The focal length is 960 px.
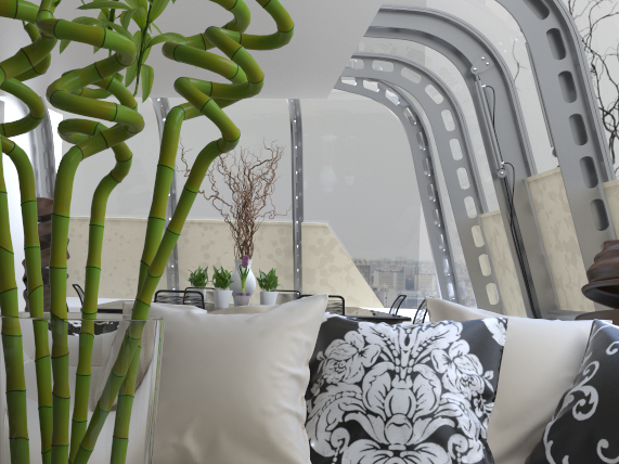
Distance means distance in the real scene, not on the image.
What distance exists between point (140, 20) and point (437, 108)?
8432 mm

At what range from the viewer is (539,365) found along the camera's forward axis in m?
2.69

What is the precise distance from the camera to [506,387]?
2.65 metres

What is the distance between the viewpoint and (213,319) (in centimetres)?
263

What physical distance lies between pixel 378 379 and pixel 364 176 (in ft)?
29.1

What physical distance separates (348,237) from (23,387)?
10486 mm

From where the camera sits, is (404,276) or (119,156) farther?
(404,276)

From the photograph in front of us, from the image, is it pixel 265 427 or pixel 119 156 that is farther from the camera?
pixel 265 427

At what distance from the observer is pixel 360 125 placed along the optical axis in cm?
1115

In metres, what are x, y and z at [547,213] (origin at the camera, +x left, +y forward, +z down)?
(-1.89, 7.58, -0.15)

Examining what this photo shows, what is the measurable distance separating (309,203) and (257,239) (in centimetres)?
77

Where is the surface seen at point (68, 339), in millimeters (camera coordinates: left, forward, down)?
(260, 1045, 117)

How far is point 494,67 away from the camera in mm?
7937

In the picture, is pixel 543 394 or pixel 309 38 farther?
pixel 309 38

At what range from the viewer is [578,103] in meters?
6.47

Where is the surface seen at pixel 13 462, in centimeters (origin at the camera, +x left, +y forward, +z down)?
(32, 106, 25)

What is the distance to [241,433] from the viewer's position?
241 cm

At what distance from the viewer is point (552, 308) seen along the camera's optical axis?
7.88 metres

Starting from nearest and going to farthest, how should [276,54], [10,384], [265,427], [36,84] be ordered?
[10,384]
[265,427]
[276,54]
[36,84]

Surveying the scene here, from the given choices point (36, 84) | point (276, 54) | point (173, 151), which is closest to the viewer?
point (173, 151)

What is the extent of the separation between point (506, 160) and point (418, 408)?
18.8 feet

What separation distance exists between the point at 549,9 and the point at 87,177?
694cm

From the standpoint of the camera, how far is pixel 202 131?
452 inches
